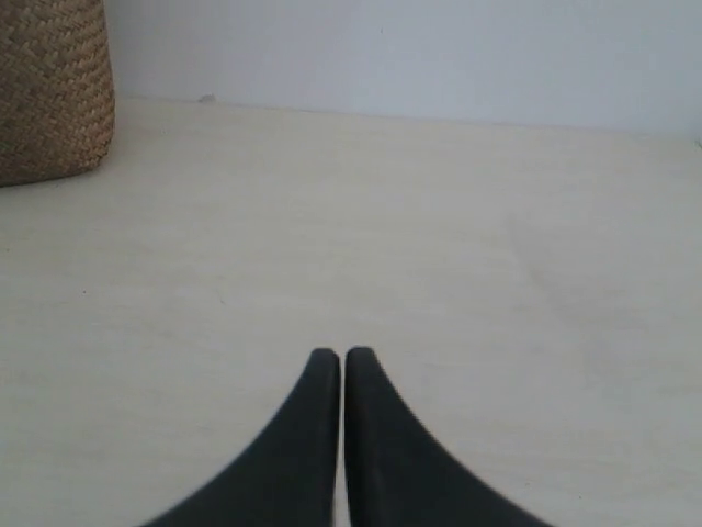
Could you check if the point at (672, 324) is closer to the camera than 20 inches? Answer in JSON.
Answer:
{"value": true}
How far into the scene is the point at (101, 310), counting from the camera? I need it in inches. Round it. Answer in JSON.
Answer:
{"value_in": 15}
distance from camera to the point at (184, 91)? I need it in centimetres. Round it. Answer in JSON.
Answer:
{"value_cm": 67}
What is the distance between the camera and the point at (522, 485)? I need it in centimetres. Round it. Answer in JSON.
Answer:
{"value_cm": 28}
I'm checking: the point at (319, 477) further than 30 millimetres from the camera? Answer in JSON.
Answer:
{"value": true}
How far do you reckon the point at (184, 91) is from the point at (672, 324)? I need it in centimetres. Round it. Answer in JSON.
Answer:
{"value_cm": 57}
